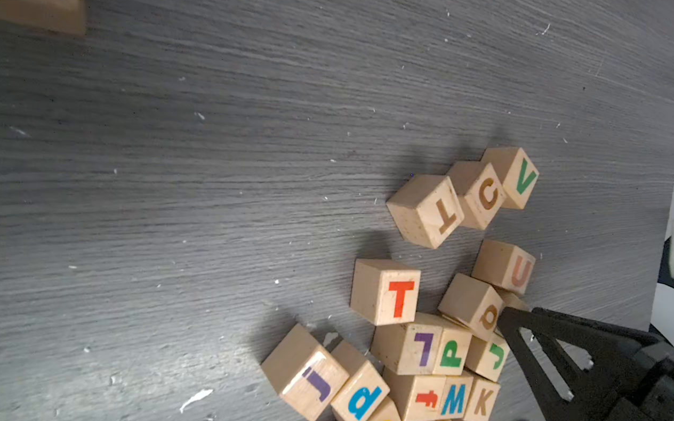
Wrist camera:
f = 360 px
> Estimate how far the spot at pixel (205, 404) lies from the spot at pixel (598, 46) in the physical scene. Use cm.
40.9 cm
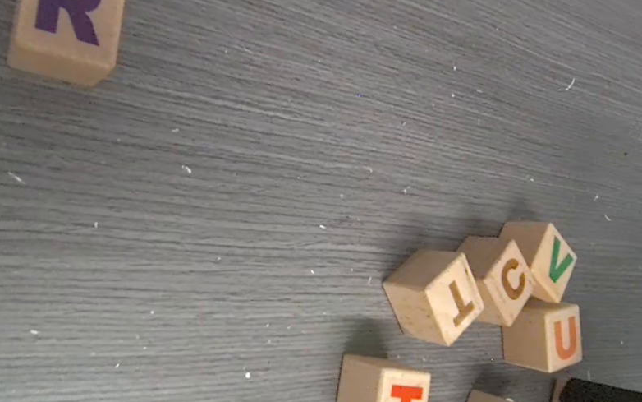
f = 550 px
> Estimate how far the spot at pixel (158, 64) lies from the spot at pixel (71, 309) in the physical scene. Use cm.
9.2 cm
